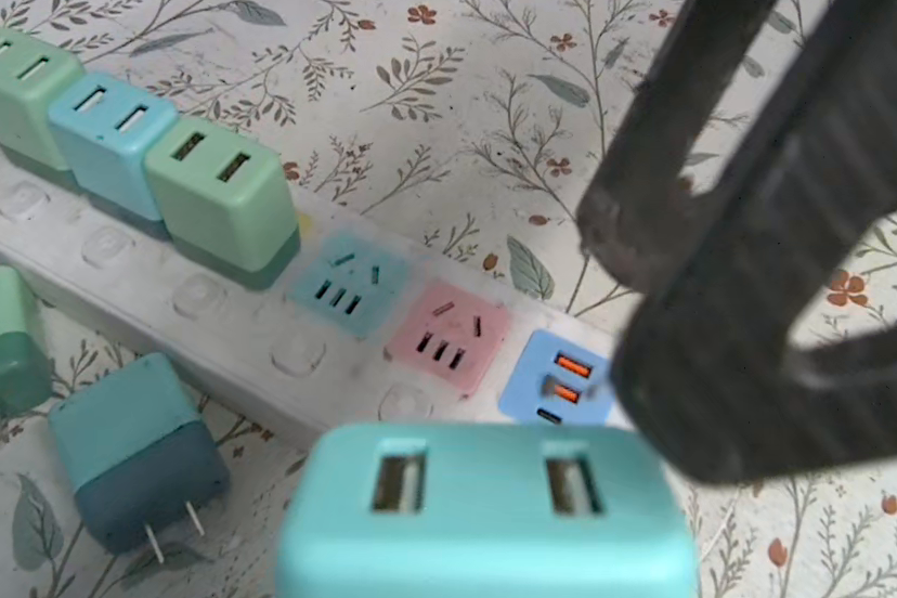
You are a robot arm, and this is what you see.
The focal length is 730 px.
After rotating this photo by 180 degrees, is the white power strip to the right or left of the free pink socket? right
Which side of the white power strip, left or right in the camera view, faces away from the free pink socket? left
